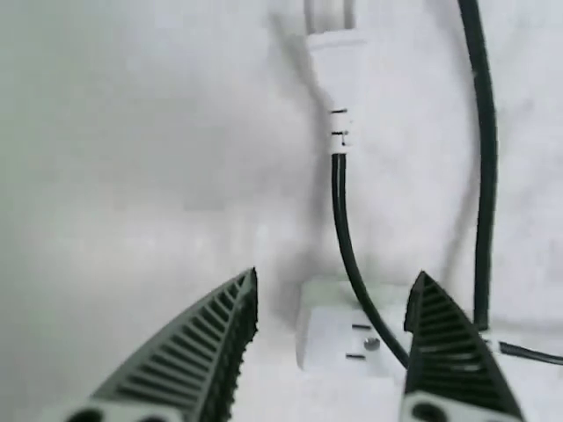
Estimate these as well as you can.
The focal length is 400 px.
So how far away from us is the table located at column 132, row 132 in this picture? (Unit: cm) 13.1 centimeters
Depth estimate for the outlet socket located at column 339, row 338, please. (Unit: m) 0.136 meters
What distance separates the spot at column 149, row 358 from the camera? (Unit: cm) 8.9 centimeters
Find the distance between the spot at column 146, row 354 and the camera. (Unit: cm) 9.0 centimeters
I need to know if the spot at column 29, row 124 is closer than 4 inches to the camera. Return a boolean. false
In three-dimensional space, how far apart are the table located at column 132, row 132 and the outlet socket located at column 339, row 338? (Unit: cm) 9.8 centimeters
